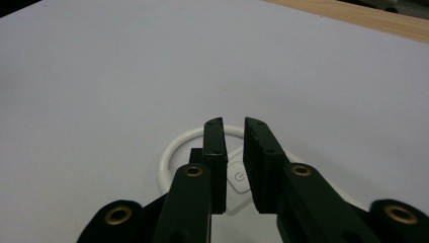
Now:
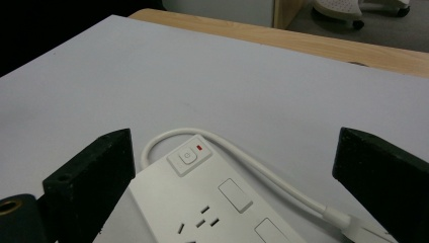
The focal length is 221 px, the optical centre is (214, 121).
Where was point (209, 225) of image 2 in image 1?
out of view
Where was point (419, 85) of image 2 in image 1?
out of view
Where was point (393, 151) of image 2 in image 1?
on the gripper
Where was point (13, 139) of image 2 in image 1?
out of view
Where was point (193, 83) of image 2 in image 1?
[231, 61]
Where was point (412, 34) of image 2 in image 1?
out of view
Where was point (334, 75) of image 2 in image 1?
out of view
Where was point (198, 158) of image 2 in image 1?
hidden
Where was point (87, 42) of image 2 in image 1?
out of view
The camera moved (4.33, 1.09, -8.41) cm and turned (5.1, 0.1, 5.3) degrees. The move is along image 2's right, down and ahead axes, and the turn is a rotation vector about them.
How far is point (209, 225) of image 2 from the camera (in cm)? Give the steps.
Same point in image 1: out of view, so can't triangulate
Depth by eye ≈ 16.9 cm
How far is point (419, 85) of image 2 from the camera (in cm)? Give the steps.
Same point in image 1: out of view, so can't triangulate
Depth by eye ≈ 27.1 cm
